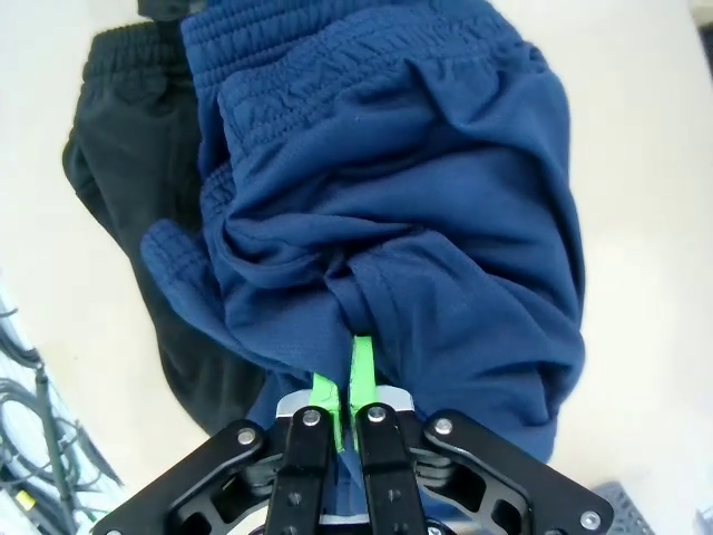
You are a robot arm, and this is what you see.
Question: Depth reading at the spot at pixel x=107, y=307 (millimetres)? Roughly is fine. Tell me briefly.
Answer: Estimated at 264 mm.

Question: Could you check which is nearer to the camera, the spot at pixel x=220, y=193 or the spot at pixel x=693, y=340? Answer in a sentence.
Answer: The spot at pixel x=220, y=193 is closest.

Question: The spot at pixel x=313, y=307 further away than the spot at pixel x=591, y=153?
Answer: No

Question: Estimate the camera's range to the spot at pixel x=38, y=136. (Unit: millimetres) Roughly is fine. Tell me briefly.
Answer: Maybe 227 mm.

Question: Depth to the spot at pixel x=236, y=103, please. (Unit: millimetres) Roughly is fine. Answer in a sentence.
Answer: The spot at pixel x=236, y=103 sits about 141 mm away.

